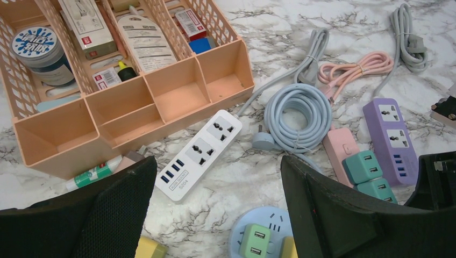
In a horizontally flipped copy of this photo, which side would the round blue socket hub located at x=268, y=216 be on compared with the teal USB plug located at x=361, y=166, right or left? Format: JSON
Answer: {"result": "right"}
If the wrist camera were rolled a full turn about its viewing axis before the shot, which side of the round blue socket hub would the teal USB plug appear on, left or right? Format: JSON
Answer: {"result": "right"}
